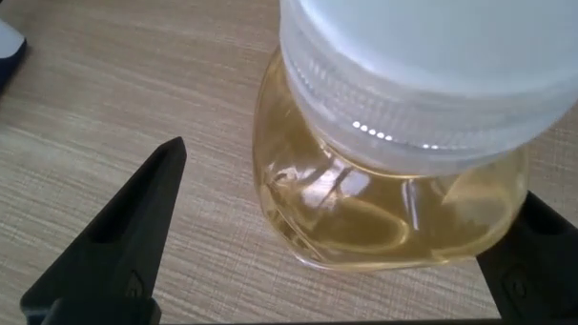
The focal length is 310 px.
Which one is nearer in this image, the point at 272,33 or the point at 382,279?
the point at 382,279

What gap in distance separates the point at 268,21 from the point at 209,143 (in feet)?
0.388

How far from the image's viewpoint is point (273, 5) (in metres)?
0.262

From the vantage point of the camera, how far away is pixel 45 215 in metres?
0.207

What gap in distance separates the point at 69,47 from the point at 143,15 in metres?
0.073

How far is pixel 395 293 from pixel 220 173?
0.413 ft

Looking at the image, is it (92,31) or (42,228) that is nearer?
(42,228)

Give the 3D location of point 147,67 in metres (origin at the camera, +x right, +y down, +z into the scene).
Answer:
(-0.118, -0.079, 0.252)

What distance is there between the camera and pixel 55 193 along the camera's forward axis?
0.698 ft

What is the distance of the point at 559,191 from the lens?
0.584 feet

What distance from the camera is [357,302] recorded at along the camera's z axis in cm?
16.6

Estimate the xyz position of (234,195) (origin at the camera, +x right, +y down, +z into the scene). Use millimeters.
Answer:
(-36, 21, 198)

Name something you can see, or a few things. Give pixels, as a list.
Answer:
- bottle (387, 201)

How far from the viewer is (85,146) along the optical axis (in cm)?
22.7

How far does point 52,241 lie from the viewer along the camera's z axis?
19.9cm

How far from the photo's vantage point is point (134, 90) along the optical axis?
9.59 inches

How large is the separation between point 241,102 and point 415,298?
0.166 metres
